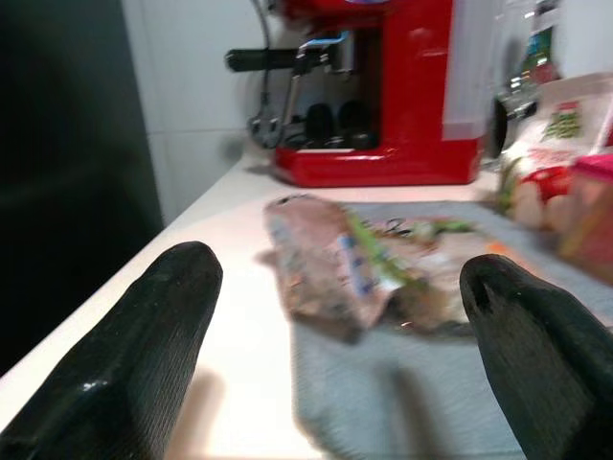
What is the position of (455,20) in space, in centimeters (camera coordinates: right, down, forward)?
(15.1, -21.6, 39.6)

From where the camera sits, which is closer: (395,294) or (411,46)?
(395,294)

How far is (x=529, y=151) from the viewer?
12.54 inches

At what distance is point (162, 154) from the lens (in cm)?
69.6

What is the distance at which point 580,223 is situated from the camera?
23.7cm

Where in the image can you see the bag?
(346, 268)

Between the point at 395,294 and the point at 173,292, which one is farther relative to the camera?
the point at 395,294

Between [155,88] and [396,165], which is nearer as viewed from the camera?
[396,165]

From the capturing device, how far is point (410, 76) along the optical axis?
1.368 ft

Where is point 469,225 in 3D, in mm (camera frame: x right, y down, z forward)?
(99, -4, 237)

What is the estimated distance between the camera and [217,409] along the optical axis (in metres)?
0.148

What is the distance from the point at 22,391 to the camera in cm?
16.1

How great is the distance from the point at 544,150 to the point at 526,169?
20 millimetres

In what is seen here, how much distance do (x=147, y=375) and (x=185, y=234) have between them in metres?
0.282

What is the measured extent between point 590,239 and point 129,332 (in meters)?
0.259

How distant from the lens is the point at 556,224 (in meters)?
0.288

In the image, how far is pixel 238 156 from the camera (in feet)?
2.272

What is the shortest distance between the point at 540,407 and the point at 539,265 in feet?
0.647
